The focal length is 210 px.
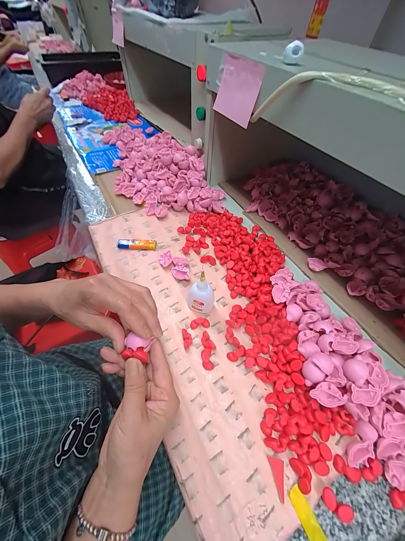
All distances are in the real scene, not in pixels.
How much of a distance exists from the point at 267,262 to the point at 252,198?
216 mm

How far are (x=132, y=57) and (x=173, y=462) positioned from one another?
4.299ft

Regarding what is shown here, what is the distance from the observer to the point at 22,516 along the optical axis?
15.7cm

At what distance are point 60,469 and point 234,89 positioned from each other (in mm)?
570

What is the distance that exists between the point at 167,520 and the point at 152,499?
39 mm

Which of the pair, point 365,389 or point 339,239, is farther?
point 339,239

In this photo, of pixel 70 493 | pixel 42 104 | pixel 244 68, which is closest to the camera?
pixel 70 493

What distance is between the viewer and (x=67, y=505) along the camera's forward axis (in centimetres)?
18.6

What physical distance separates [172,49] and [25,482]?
91.4 centimetres

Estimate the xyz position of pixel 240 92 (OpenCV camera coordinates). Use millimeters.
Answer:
(65, -298, 366)

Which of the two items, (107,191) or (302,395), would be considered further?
(107,191)

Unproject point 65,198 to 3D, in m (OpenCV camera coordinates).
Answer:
(-0.450, -0.234, 0.705)

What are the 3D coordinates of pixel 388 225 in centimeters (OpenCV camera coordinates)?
(40.7, -9.7, 46.6)

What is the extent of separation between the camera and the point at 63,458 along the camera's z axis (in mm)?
212

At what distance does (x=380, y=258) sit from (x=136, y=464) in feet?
1.684

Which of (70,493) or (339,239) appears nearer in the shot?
(70,493)

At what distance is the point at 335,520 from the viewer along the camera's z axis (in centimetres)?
22.5

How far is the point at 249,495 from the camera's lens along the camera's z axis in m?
0.230

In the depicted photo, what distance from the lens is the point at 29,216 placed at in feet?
2.702

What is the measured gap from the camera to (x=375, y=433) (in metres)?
0.264

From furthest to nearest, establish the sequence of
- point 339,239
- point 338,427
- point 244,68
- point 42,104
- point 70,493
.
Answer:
1. point 42,104
2. point 339,239
3. point 244,68
4. point 338,427
5. point 70,493

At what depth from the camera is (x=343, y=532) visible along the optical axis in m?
0.220

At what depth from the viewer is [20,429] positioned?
0.567ft
